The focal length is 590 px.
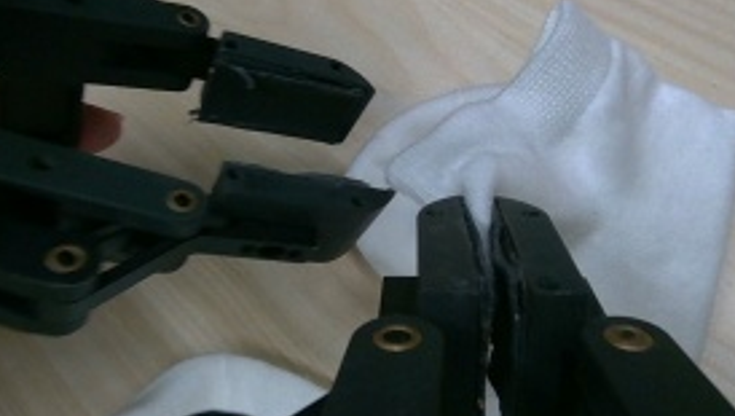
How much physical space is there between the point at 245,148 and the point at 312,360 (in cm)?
7.2

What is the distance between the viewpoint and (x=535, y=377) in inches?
2.84

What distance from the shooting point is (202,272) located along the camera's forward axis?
17.8cm

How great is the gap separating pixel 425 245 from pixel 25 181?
67 millimetres

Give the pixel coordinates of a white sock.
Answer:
(620, 154)

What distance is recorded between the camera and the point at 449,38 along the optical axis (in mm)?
188

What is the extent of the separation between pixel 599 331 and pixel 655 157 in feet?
0.241

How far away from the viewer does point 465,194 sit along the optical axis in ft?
0.336

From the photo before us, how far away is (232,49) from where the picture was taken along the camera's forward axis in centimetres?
14.1

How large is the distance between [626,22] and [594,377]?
14.5cm

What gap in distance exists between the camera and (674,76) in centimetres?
16.2

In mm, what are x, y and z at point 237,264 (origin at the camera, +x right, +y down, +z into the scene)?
(-38, 17, 176)

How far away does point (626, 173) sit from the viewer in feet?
0.389

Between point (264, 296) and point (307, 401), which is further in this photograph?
point (264, 296)

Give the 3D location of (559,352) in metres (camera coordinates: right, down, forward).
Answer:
(0.024, 0.018, 0.071)

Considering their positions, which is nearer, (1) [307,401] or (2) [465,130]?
(2) [465,130]

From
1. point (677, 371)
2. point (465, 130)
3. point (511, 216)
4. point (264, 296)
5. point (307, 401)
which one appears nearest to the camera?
point (677, 371)

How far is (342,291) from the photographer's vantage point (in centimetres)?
16.4
